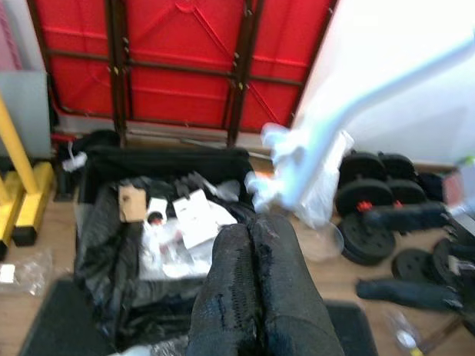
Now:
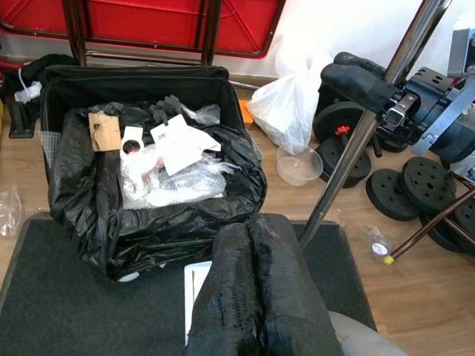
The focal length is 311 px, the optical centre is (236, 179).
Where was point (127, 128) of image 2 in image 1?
[153, 199]
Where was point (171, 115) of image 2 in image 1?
[193, 190]
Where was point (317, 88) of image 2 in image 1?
[336, 166]
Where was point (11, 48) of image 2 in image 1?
[67, 124]
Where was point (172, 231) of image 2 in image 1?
[183, 305]
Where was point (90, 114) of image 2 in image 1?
[121, 188]
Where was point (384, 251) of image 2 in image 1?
[411, 342]
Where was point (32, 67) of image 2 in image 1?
[81, 141]
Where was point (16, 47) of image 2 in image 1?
[71, 123]
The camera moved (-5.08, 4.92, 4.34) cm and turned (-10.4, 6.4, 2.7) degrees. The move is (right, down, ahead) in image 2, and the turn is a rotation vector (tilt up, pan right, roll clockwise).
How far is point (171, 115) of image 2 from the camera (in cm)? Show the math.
In image 1: (193, 190)
Lens distortion: small
Without the rotation = (193, 190) rotated by (10.4, -6.4, -2.7) degrees = (155, 136)
Disparity in y = 136 − 115 = 21 px
Pixels from centre = 136 − 179 = -43 px
Depth = (focal length × move down − pixels from centre × move ahead) / disparity = (311 × 4.92 − (-43) × 4.34) / 21 = (1530.12 − (-186.62)) / 21 = 1716.74 / 21 = 81.7 cm
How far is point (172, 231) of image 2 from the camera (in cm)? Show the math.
In image 1: (183, 305)
Lens distortion: small
Without the rotation = (183, 305) rotated by (10.4, -6.4, -2.7) degrees = (155, 248)
Disparity in x = 155 − 172 = -17 px
Pixels from centre = 155 − 236 = -81 px
Depth = (focal length × move right − pixels from centre × move ahead) / disparity = (311 × (-5.08) − (-81) × 4.34) / (-17) = (-1579.88 − (-351.54)) / (-17) = -1228.34 / (-17) = 72.3 cm
